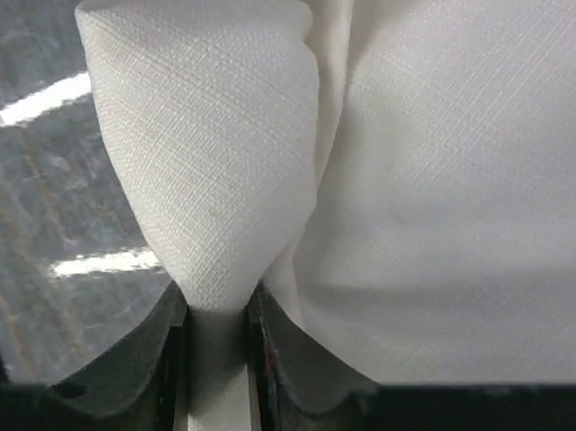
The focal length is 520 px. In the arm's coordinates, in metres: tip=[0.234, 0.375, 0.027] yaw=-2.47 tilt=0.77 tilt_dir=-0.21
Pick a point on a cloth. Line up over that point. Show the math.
Cloth: pixel (379, 109)
Spot straight below the gripper: (246, 275)
Gap right in the image ≈ 0.038 m
Gap up in the image ≈ 0.053 m
Image right, in the arm's axes = (cos(yaw), sin(yaw)) = (cos(-2.47), sin(-2.47)) = (-0.783, -0.622)
Image up, in the arm's axes = (-sin(yaw), cos(yaw)) = (0.622, -0.783)
Move = gap right × image right + gap up × image up = 0.038 × (-0.783, -0.622) + 0.053 × (0.622, -0.783) = (0.003, -0.065) m
New position = tip + move = (0.234, 0.375) + (0.003, -0.065) = (0.237, 0.310) m
Length of the move = √(0.003² + (-0.065)²) = 0.065 m
Already lined up (within 0.02 m)? 0.065 ≥ 0.02, so no
